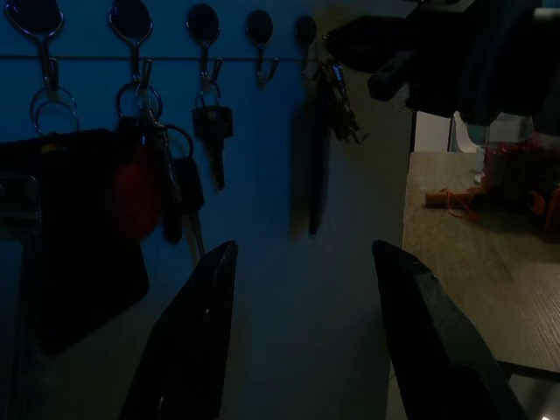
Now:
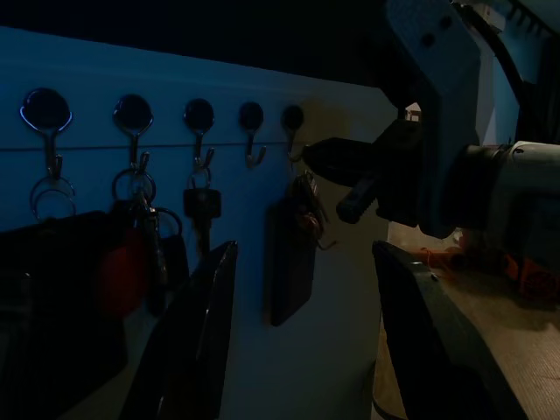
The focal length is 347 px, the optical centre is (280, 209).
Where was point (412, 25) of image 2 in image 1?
out of view
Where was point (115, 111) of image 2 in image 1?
[111, 15]
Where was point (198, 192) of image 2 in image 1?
[207, 111]
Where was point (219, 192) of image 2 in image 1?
[229, 109]
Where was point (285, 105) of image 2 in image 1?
[296, 15]
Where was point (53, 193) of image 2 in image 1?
[55, 107]
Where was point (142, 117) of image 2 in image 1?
[141, 24]
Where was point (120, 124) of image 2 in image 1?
[117, 31]
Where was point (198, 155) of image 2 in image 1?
[204, 69]
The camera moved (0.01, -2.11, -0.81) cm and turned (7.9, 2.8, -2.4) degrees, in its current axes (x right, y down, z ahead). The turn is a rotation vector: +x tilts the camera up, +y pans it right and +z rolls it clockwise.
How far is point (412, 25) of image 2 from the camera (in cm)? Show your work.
In image 1: out of view, so can't triangulate
Estimated depth ≈ 14.4 cm
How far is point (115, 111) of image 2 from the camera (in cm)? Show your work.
In image 1: (111, 15)
Lens distortion: small
Corrected for the turn = (111, 15) rotated by (-7.9, -2.8, 2.4) degrees = (109, 63)
Parallax in y = 63 - 111 = -48 px
Pixels from centre = 63 - 209 = -146 px
Depth = (focal length · move down - pixels from centre · move ahead) / parallax = (347 · (-2.11) - (-146) · (-0.81)) / (-48) = (-732.17 - 118.26) / (-48) = -850.43 / (-48) = 17.7 cm
